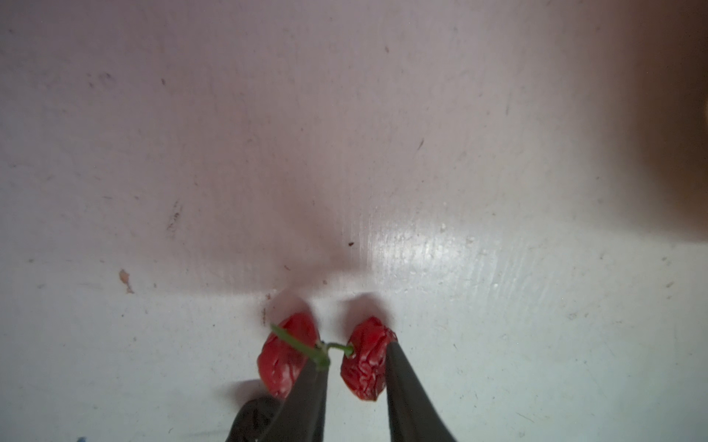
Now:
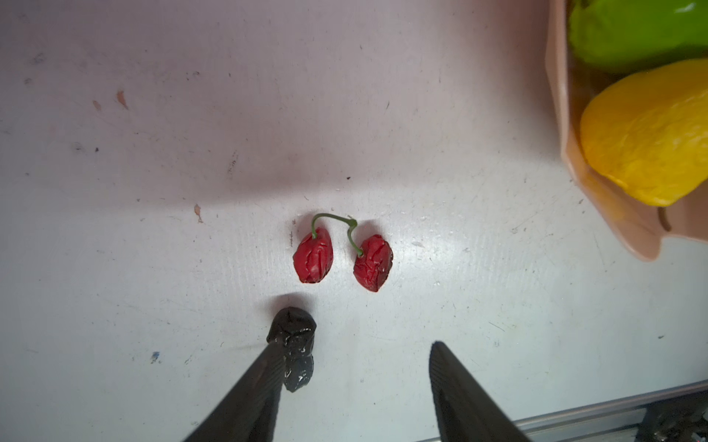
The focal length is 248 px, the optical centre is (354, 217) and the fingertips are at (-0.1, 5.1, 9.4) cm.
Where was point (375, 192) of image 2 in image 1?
[389, 263]
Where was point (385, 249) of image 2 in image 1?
[388, 341]
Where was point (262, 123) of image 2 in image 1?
[220, 161]
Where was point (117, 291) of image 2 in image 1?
[16, 371]
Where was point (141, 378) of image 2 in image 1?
out of view
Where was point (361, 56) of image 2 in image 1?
[385, 65]
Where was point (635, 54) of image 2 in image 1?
out of view
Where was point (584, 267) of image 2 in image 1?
[651, 359]
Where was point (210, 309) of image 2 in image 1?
[151, 393]
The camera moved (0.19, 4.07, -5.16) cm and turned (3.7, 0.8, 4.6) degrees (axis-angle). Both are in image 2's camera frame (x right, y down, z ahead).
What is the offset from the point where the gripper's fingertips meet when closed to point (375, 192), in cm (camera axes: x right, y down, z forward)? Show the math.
Match in image 1: (389, 263)
Lens distortion: small
Corrected for the turn = (389, 263) rotated by (-3.7, -0.8, -4.6) degrees = (390, 277)
Disparity in y = 277 - 192 = 85 px
Pixels from centre = 277 - 217 = 60 px
Depth = (focal length · move down - pixels from centre · move ahead) / disparity = (248 · 4.07 - 60 · (-5.16)) / 85 = (1009.36 - (-309.6)) / 85 = 1318.96 / 85 = 15.5 cm
Right of the camera = (x - centre x) · depth / focal length = (375 - 354) · 15.5 / 248 = 1.3 cm
Down from the camera = (y - centre y) · depth / focal length = (192 - 217) · 15.5 / 248 = -1.6 cm
From the fingertips = (right, down, depth) - fingertips = (1.3, -1.6, 15.5) - (-0.1, 5.1, 9.4) = (1.4, -6.7, 6.1) cm
Between the fingers? no
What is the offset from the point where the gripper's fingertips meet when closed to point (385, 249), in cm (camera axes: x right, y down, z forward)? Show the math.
Match in image 1: (388, 341)
Lens distortion: small
Corrected for the turn = (388, 341) rotated by (-3.7, -0.8, -4.6) degrees = (396, 358)
Disparity in y = 358 - 249 = 109 px
Pixels from centre = 358 - 217 = 141 px
Depth = (focal length · move down - pixels from centre · move ahead) / disparity = (248 · 4.07 - 141 · (-5.16)) / 109 = (1009.36 - (-727.56)) / 109 = 1736.92 / 109 = 15.9 cm
Right of the camera ≈ 2.0 cm
Down from the camera ≈ 1.9 cm
From the fingertips = (right, down, depth) - fingertips = (2.0, 1.9, 15.9) - (-0.1, 5.1, 9.4) = (2.1, -3.2, 6.5) cm
Between the fingers? no
